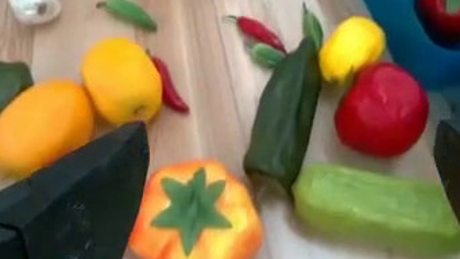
Which way the orange pepper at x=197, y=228 moves to reach the dark green cucumber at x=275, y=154, left or right in the image: right.
In image terms, the vertical direction the orange pepper must move to reach the dark green cucumber is up.
